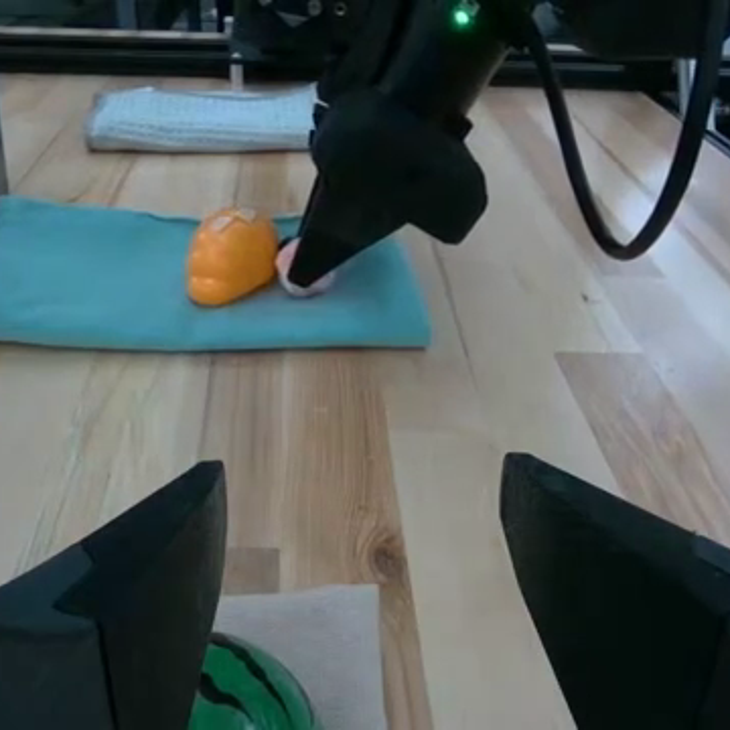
**Question:** Compute the distance along the gripper's forward axis from the finger tips to the teal cloth seen at (71, 276). (Unit: centimetres) A rough figure will do. Number only.
**Answer:** 23

**Question:** Side of the toy watermelon seen at (250, 698) with respect to the end effector: left or right?
**Answer:** left

**Question:** To get the toy watermelon seen at (250, 698) straight ahead of the gripper, up or down in its camera view?
**Answer:** down

**Question:** What's the horizontal offset of the teal cloth seen at (71, 276) from the tool tip in this view? (Unit: centimetres) A rough figure will do. Number only. Use signs: + is left.
**Answer:** 13

